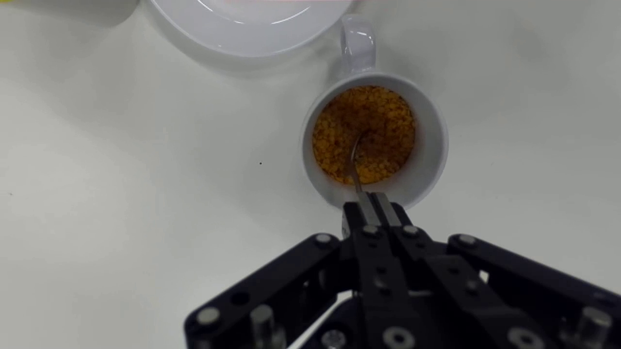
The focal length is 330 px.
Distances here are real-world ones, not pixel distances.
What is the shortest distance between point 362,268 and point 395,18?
9.31 inches

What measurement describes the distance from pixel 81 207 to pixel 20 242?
83 mm

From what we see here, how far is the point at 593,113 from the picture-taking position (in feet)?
0.915

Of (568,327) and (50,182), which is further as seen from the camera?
(50,182)

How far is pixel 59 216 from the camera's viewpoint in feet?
1.089

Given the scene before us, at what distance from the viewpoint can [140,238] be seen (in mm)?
334

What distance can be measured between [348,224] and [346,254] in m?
0.017

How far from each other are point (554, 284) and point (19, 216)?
1.416 ft

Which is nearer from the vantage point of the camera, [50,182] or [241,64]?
[241,64]

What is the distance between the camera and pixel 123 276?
0.347m

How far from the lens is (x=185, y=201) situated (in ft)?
1.051

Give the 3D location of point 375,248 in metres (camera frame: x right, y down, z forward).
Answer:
(0.023, 0.024, 0.108)

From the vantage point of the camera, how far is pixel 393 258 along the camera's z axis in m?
0.101

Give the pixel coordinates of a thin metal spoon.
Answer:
[356, 179]

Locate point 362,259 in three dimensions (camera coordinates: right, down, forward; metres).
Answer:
(0.017, 0.026, 0.102)

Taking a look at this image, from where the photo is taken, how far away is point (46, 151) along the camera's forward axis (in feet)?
1.027

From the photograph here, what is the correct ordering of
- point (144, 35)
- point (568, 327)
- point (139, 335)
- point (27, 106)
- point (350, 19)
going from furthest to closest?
point (139, 335), point (27, 106), point (144, 35), point (350, 19), point (568, 327)

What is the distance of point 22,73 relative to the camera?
0.294 metres
